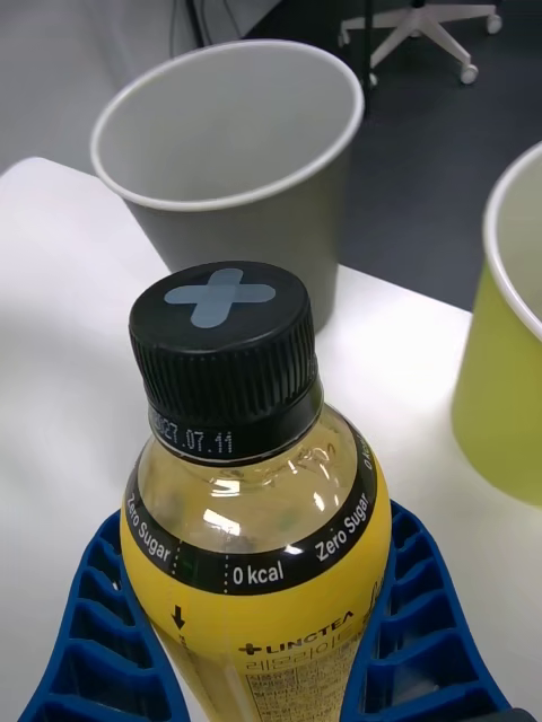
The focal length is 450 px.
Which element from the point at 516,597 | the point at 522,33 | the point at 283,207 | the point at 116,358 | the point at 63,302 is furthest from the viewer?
the point at 522,33

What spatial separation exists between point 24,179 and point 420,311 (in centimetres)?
67.3

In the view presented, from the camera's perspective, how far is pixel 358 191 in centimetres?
166.1

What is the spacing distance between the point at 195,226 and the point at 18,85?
5.373 feet

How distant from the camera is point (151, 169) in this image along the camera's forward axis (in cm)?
41.2

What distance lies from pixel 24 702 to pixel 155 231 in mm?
388

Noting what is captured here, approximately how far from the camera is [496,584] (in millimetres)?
348

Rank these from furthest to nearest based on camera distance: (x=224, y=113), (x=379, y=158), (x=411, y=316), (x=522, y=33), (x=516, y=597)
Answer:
(x=522, y=33) > (x=379, y=158) > (x=411, y=316) > (x=224, y=113) > (x=516, y=597)

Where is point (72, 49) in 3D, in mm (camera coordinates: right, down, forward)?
(-696, -1135, 1577)

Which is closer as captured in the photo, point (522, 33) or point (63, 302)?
point (63, 302)

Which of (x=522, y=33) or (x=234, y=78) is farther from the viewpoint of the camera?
(x=522, y=33)

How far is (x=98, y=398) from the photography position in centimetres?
49.5

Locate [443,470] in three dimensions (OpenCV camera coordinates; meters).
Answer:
(0.159, 0.096, 0.398)

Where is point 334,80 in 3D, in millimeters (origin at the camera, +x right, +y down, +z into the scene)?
(54, -227, 352)

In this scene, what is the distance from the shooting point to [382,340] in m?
0.477

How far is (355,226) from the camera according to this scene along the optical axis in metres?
1.572

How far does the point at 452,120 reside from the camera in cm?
180.2

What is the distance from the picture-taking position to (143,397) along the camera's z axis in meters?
0.487

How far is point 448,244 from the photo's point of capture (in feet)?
4.802

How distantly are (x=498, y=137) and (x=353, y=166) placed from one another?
0.566m

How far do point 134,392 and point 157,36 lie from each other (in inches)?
78.63

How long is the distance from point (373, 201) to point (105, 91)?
1.152 m

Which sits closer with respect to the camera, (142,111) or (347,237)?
(142,111)
